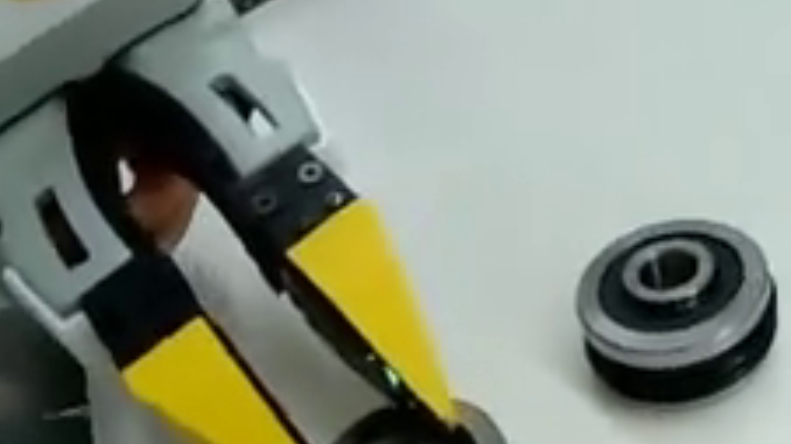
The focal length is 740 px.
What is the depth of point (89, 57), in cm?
15.5
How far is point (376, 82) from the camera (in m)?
0.358
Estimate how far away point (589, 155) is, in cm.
23.9
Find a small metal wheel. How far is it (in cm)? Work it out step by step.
Pixel: (677, 298)
Opposite edges: (579, 312), (775, 312)
Size in the image = 775 − 579 = 196 px
Actual size ≈ 4.1 cm
Depth = focal length × actual size / size in the image = 740 × 4.1 / 196 = 15.5 cm
